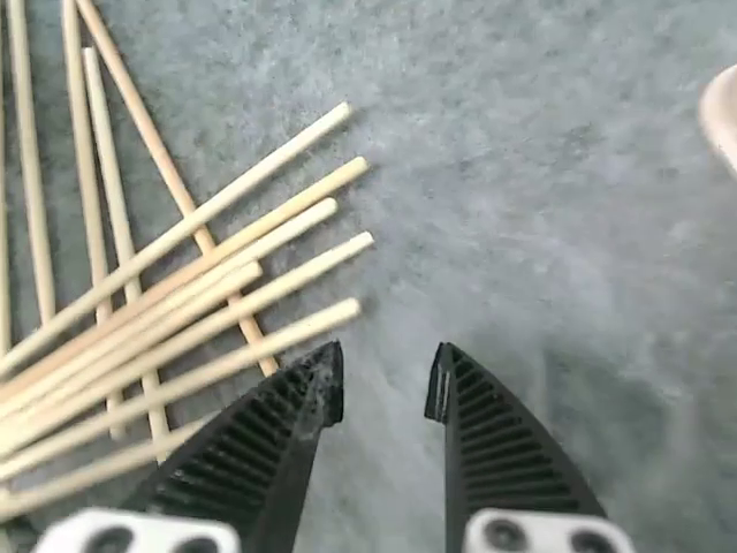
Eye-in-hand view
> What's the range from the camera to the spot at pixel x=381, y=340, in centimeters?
From the lens, the spot at pixel x=381, y=340 is about 18.5 centimeters away.
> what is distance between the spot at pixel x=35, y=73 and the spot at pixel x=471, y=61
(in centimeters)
The Euclidean distance from the spot at pixel x=35, y=73 to the spot at pixel x=471, y=61 measures 18.9 centimeters.
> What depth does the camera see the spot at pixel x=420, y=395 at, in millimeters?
The camera sees the spot at pixel x=420, y=395 at a depth of 179 millimeters.
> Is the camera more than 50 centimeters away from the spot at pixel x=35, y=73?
No
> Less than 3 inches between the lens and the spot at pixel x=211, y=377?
No
